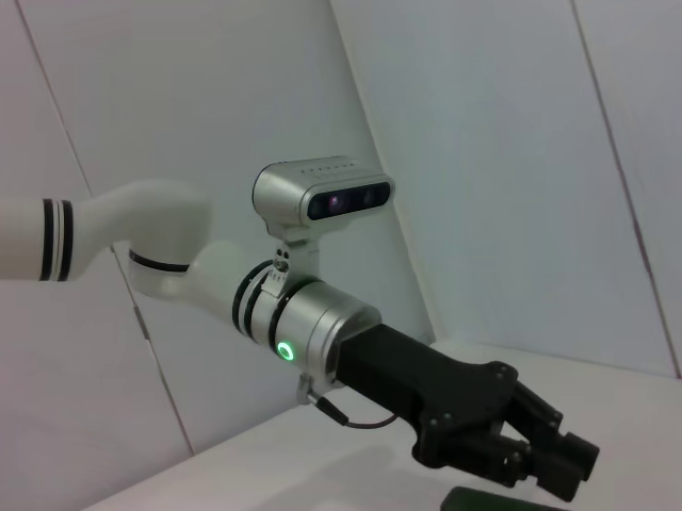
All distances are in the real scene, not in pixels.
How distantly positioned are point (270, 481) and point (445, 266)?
1.268 ft

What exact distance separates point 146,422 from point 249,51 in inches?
18.65

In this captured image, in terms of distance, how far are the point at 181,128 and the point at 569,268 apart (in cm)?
47.3

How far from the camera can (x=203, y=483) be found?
2.357 feet

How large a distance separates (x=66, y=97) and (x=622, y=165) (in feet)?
1.892

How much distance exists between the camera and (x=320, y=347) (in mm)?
407

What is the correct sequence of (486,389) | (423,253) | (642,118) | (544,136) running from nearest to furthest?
1. (486,389)
2. (642,118)
3. (544,136)
4. (423,253)

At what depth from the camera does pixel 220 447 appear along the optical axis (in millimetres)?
811

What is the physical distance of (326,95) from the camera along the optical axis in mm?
875

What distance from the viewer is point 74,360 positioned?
74.0cm

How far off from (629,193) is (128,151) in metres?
0.535

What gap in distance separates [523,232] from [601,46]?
0.230 meters

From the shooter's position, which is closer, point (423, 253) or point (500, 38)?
point (500, 38)

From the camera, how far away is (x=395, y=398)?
0.387 meters

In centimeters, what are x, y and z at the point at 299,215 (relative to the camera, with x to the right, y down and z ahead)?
(-3.0, -2.7, 40.7)

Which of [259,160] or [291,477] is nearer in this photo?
[291,477]

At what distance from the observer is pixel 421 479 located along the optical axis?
0.586 m

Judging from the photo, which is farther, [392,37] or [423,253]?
[423,253]

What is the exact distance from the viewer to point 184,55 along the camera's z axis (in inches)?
30.35

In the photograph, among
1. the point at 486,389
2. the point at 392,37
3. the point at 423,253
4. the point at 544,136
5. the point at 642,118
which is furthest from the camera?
the point at 423,253

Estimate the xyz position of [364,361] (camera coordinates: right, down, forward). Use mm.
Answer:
(10, 64, 397)

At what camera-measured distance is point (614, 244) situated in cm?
62.3

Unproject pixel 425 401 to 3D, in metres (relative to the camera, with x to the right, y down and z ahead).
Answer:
(0.044, 0.083, 0.371)
